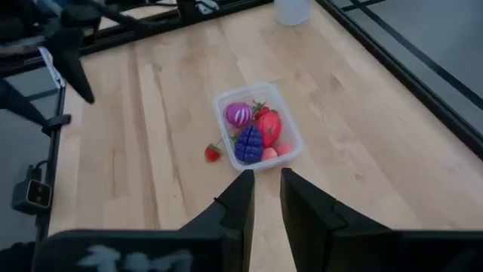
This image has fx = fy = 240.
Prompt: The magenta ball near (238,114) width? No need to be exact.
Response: About 0.05 meters

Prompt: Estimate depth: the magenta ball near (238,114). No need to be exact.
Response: About 0.44 meters

